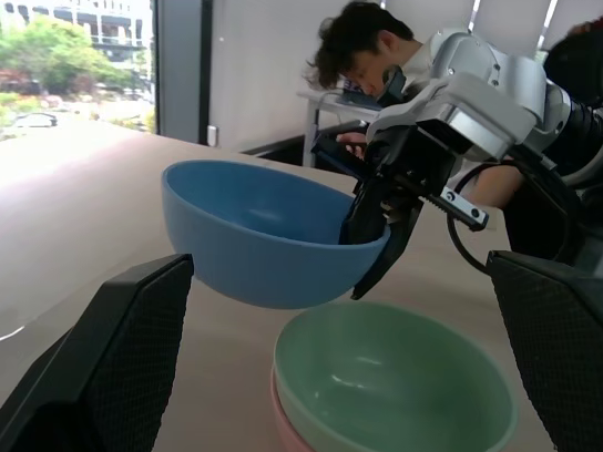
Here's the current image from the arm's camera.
What's the z-distance of point (x=346, y=26) from the camera?
Answer:
904 millimetres
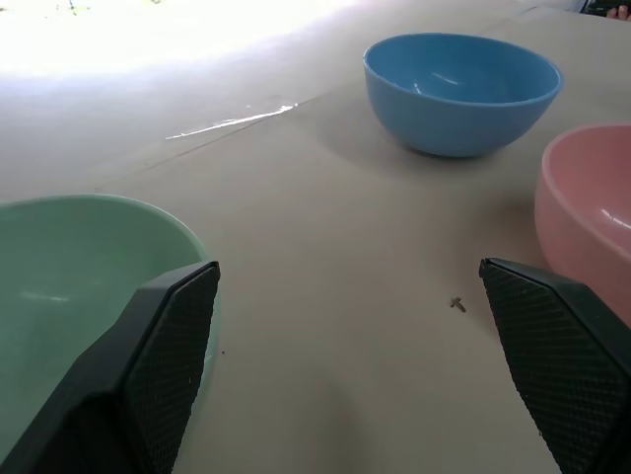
What's the z-distance of point (x=128, y=162) from the camera?
Answer:
273 millimetres
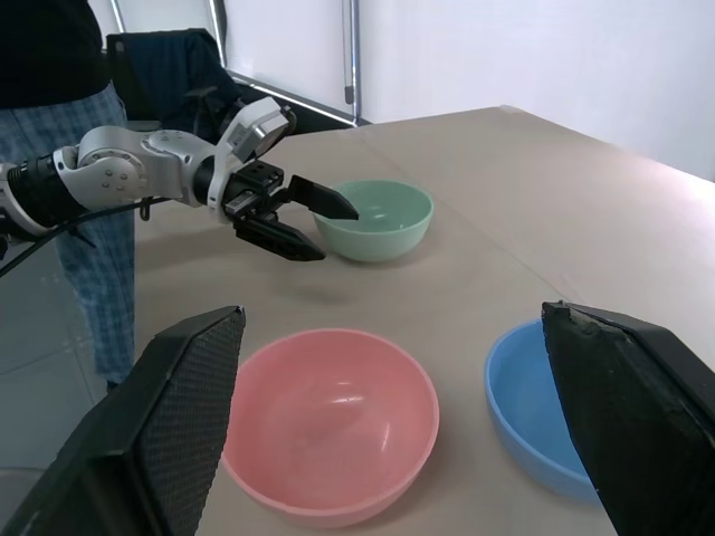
What's the z-distance of point (x=183, y=262) from the camera?
Answer:
472 millimetres
